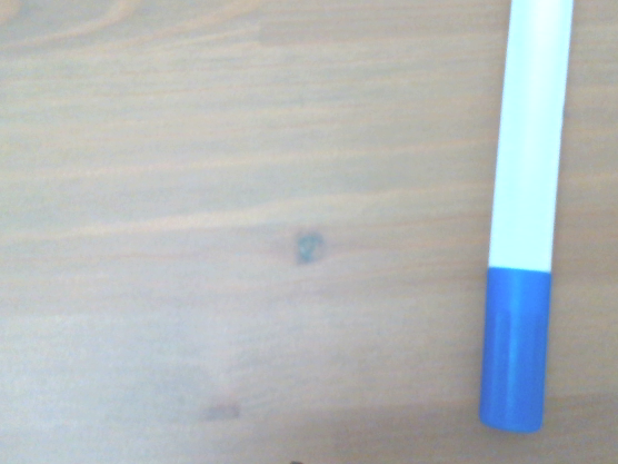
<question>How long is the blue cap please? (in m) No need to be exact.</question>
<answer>0.04 m.</answer>
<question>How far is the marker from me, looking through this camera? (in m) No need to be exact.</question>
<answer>0.17 m.</answer>
